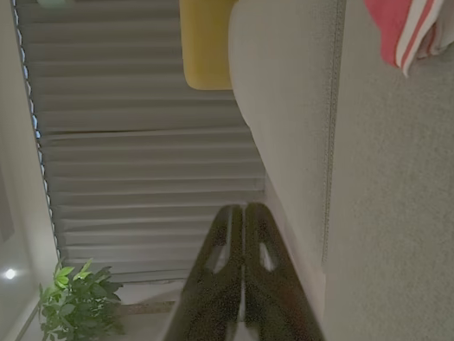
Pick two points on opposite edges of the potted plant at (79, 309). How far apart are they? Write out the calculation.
Physical size ≈ 72.1 cm
Edge pixels: (43, 339), (114, 282)
Apparent size = √((114 - 43)² + (339 - 282)²) = 91 px
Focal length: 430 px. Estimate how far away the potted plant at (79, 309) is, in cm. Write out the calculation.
Distance from the camera = focal length · physical size / apparent size = 430 · 72.1 / 91 = 340.7 cm
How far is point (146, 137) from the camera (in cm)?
383.6
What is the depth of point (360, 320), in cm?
31.6
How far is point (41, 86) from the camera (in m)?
3.66
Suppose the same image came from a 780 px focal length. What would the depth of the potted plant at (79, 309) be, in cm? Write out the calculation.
Distance from the camera = focal length · physical size / apparent size = 780 · 72.1 / 91 = 618.0 cm
